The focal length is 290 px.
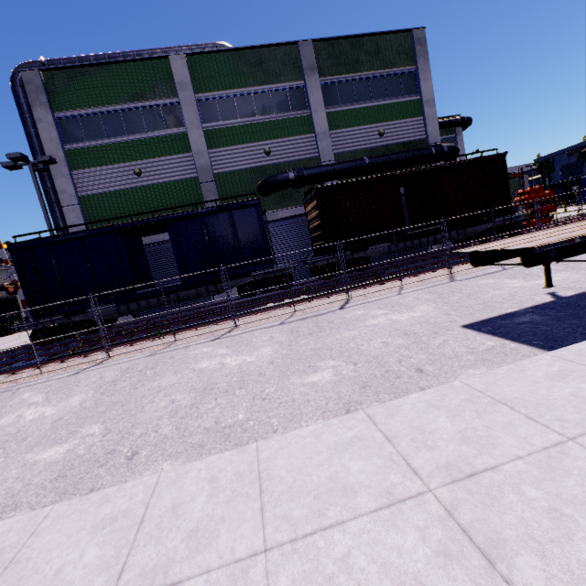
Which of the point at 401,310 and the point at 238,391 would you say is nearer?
the point at 238,391

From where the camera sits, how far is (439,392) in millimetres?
3398

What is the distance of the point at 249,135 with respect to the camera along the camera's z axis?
18766mm

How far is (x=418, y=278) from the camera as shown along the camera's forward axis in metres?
11.4

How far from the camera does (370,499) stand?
2.20m

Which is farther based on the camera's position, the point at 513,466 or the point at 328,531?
the point at 513,466

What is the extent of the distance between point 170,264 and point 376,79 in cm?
1863

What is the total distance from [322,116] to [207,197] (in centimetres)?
924

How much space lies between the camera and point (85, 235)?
13.1 m

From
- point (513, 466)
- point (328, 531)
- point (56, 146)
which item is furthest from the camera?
point (56, 146)

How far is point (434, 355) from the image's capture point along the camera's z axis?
5438mm

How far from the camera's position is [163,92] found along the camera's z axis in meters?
17.7

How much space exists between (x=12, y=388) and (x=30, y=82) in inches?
698

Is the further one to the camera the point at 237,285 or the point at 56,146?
the point at 56,146

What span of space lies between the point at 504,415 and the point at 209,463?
294 cm

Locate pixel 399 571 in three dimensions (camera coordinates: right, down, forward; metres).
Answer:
(0.62, 1.61, 1.69)

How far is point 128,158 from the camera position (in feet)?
58.1

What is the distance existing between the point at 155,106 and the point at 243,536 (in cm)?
2191

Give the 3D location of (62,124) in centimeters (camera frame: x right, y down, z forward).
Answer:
(-1342, -979, 1708)

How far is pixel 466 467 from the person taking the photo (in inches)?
90.5

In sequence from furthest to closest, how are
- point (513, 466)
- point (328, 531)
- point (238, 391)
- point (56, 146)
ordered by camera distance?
point (56, 146), point (238, 391), point (513, 466), point (328, 531)

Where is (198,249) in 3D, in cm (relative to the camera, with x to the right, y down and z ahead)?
(-452, -208, 1398)

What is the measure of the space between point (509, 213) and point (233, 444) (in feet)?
63.4
